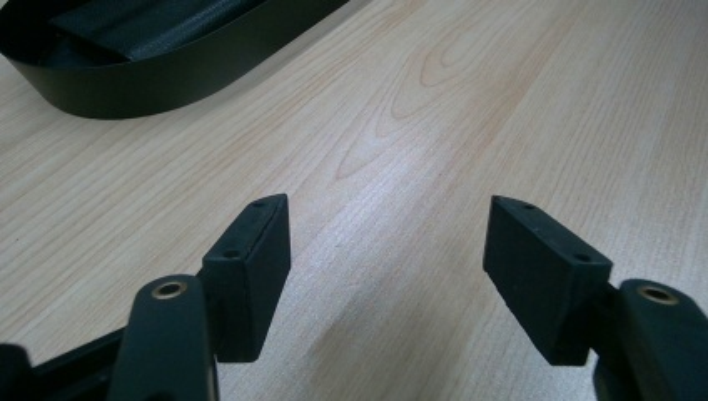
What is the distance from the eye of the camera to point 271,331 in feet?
0.41

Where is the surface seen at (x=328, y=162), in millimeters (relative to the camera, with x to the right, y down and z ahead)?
(-12, -17, 167)

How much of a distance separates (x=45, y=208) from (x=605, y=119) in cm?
26.3

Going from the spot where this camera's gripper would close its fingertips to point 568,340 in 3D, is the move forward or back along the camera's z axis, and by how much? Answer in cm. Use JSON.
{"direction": "back", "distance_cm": 4.3}

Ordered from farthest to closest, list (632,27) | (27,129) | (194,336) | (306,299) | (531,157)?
(632,27), (27,129), (531,157), (306,299), (194,336)

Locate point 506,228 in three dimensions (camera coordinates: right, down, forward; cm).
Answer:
(3.7, 0.7, 8.9)

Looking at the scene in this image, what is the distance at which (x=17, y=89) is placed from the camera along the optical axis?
0.708ft

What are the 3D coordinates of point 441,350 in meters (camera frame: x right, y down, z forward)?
(0.028, 0.048, 0.117)

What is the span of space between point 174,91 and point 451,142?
0.14 metres

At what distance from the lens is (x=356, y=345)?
0.12 meters

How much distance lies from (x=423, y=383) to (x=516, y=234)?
0.06 meters

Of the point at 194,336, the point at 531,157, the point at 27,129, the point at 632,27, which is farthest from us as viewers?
the point at 632,27

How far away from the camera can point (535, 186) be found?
153mm

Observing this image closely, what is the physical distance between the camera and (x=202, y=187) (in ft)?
0.54

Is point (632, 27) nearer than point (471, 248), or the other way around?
point (471, 248)

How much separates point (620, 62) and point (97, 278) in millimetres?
273

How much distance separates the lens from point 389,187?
157mm

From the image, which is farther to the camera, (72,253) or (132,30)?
(132,30)

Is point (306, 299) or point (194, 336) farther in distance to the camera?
point (306, 299)

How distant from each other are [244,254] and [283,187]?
0.09 m

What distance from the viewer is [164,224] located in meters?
0.15

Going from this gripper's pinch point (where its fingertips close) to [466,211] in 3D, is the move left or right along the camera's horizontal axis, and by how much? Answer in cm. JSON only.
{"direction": "right", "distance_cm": 3.6}

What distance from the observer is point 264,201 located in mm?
96

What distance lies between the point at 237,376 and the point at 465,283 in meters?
0.08

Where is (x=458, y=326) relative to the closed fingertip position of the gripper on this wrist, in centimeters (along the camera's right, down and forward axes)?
(2.5, 3.5, 0.8)

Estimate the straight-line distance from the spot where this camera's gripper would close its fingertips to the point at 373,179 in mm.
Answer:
49

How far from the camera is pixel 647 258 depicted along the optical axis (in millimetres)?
131
